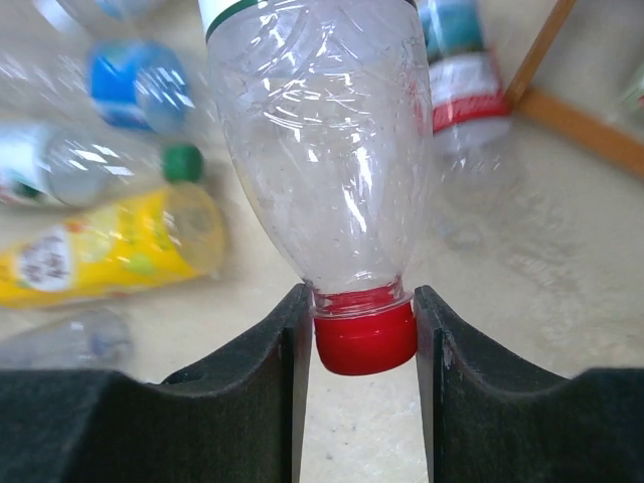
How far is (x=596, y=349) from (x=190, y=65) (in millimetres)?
393

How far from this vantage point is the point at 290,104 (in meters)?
0.12

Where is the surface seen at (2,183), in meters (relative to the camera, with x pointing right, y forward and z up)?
(-0.230, 0.339, 0.042)

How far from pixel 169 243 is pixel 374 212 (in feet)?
0.67

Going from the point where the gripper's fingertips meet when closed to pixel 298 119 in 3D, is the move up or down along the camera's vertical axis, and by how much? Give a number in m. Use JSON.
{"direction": "up", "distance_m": 0.052}

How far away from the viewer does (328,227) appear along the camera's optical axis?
0.13 meters

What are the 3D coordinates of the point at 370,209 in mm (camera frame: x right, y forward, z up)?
(14, 125, 9)

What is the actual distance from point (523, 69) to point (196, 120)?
0.26 metres

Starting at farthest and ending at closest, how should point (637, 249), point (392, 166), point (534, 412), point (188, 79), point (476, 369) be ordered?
point (188, 79)
point (637, 249)
point (392, 166)
point (476, 369)
point (534, 412)

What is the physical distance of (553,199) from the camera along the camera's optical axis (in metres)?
0.31

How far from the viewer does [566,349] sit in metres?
0.30

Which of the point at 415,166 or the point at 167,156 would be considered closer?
the point at 415,166

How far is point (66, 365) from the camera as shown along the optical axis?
13.79 inches

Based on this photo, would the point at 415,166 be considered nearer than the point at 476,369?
No

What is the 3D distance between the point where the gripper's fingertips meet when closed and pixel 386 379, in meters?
0.20

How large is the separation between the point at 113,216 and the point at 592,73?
1.178 ft

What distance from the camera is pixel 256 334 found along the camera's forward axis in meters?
0.10

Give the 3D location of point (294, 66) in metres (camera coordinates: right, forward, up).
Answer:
(-0.007, 0.121, 0.048)

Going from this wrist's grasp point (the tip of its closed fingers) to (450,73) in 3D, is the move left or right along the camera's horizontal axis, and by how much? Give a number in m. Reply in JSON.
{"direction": "right", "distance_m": 0.068}

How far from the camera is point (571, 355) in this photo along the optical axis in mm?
301

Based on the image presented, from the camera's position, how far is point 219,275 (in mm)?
362

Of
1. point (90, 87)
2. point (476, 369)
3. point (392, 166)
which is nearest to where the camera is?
point (476, 369)

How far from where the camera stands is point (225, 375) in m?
0.08

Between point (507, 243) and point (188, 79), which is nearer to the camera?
point (507, 243)

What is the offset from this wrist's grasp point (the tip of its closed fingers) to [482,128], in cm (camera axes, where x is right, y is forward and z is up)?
(9.1, 12.8, 9.2)

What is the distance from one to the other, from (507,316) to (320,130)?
253 mm

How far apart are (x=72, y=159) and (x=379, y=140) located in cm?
29.1
